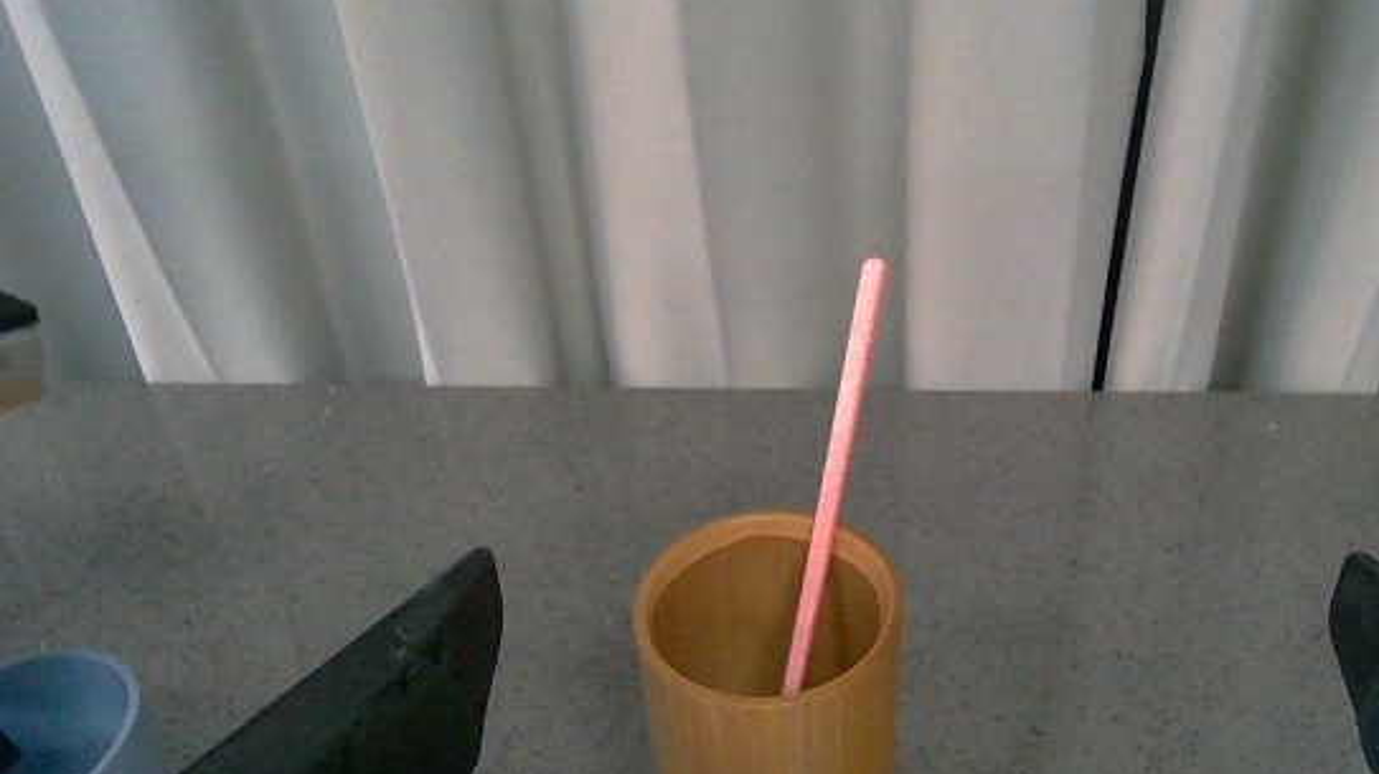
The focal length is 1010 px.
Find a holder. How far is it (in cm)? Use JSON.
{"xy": [765, 747], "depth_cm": 28.0}
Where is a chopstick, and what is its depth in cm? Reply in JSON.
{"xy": [839, 468], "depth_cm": 32.3}
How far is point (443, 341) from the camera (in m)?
0.651
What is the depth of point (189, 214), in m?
0.607
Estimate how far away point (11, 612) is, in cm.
49.1
